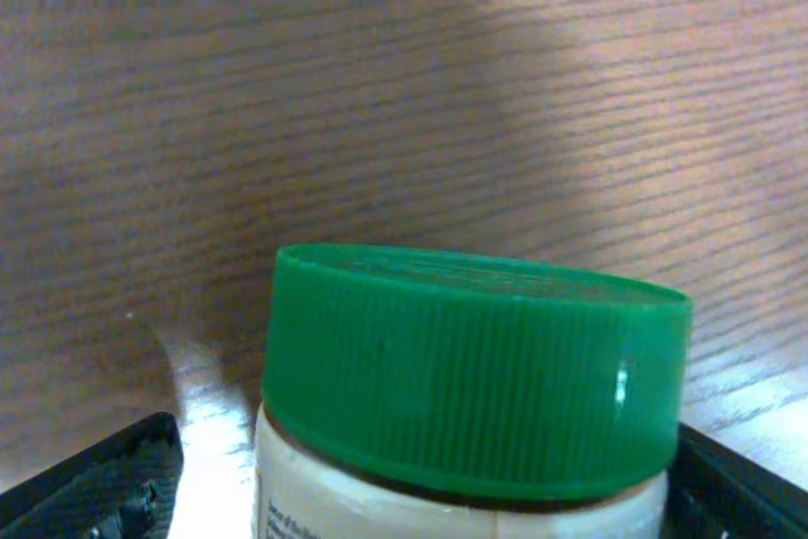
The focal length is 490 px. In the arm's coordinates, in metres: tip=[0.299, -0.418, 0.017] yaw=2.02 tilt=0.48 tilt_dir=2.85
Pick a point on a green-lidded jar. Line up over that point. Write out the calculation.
Green-lidded jar: at (469, 373)
Where the gripper would land: (368, 401)
Offset right in the picture ~ -0.003 m
Offset up in the picture ~ 0.026 m
Picture right, in the arm's axes = (cos(yaw), sin(yaw)) = (cos(2.02), sin(2.02)) = (-0.434, 0.901)
Picture up, in the arm's axes = (-sin(yaw), cos(yaw)) = (-0.901, -0.434)
Move = offset right * picture right + offset up * picture up = -0.003 * (-0.434, 0.901) + 0.026 * (-0.901, -0.434) = (-0.022, -0.014) m
New position = tip + move = (0.299, -0.418) + (-0.022, -0.014) = (0.277, -0.432) m
Length of the move = sqrt((-0.022)**2 + (-0.014)**2) = 0.026 m
Lined up already (within 0.02 m)? 0.026 >= 0.02, so no
